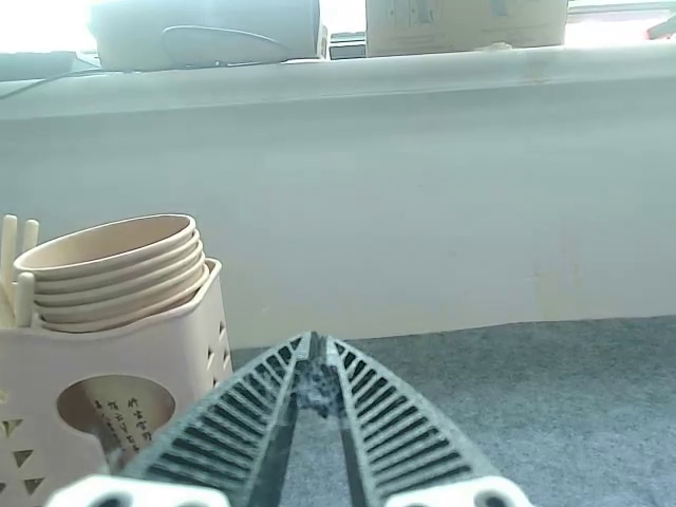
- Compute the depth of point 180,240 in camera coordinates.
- 7.9 inches
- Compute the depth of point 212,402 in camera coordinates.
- 3.9 inches
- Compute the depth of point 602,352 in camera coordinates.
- 17.3 inches
